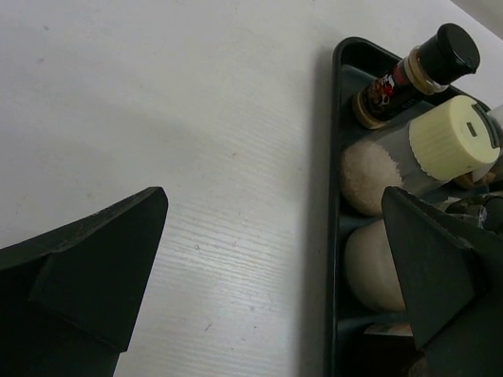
- lateral gap to the black tray near <360, 61>: Right 7.8 cm
- fingertips → the black-capped bottle near <448, 56>: 18.1 cm
